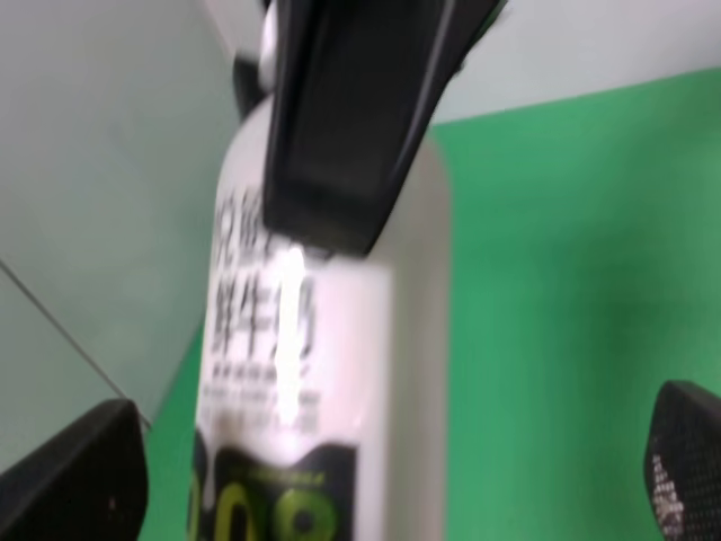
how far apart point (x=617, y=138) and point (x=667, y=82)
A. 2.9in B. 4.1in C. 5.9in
A
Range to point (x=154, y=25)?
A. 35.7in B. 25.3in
B
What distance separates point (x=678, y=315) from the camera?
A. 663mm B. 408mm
B
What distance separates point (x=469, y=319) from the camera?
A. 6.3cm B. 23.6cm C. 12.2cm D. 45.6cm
D
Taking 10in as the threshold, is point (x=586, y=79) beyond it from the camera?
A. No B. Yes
B
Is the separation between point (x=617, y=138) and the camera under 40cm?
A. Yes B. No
B
